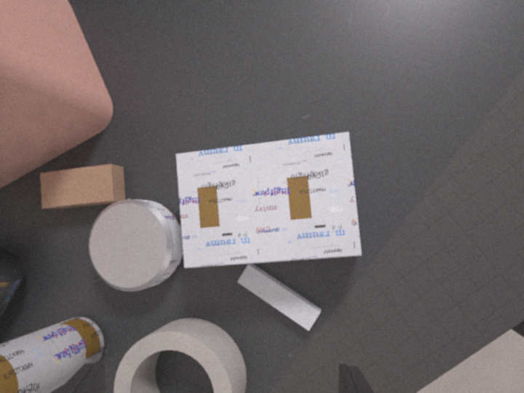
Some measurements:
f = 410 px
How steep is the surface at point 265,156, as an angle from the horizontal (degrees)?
0°.
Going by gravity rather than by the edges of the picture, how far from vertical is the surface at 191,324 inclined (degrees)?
0°.
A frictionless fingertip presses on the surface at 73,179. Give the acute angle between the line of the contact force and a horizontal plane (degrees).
90°.
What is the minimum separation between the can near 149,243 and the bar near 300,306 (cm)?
6 centimetres.
